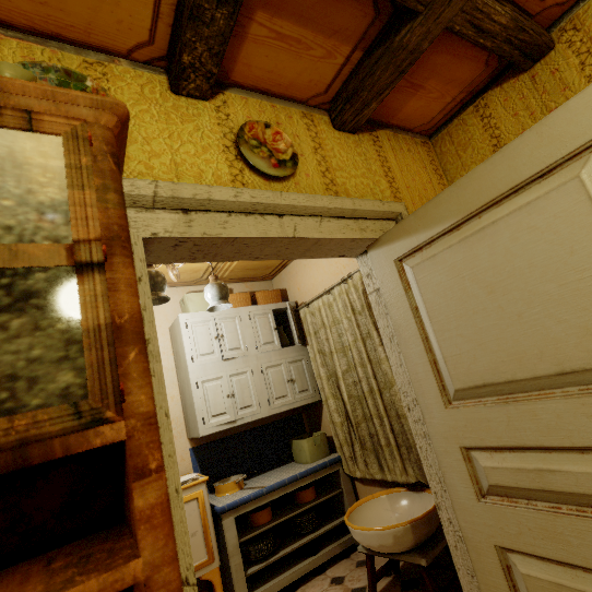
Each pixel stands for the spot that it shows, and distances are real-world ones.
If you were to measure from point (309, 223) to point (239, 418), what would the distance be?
7.67 feet

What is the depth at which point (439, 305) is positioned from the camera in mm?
1450

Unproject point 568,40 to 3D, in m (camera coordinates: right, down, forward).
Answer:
(1.35, -1.26, 1.68)

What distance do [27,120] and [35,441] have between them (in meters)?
0.58

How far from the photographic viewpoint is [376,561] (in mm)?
2932

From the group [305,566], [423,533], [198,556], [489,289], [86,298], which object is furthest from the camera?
[305,566]

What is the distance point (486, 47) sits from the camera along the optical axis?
163 centimetres

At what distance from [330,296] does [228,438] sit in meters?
1.79

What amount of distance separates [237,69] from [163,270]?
7.35ft

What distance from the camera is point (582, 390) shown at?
106 cm

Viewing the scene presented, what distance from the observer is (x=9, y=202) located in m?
0.62

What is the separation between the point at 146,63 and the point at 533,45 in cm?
182

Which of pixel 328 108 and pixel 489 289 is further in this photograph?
pixel 328 108

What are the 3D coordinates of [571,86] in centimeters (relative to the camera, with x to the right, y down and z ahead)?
(137, -104, 168)

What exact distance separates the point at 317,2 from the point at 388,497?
321 centimetres

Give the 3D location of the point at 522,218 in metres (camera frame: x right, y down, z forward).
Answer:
(0.76, -0.26, 1.15)

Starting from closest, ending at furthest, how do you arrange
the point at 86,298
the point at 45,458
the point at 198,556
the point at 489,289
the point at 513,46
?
1. the point at 45,458
2. the point at 86,298
3. the point at 489,289
4. the point at 513,46
5. the point at 198,556

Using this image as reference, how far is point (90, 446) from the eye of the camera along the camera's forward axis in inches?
21.7

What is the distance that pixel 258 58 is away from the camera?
5.02 feet

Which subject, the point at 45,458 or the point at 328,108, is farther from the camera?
the point at 328,108

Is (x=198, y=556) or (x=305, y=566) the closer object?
(x=198, y=556)

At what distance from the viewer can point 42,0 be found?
45.6 inches

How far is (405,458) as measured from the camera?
2.71m
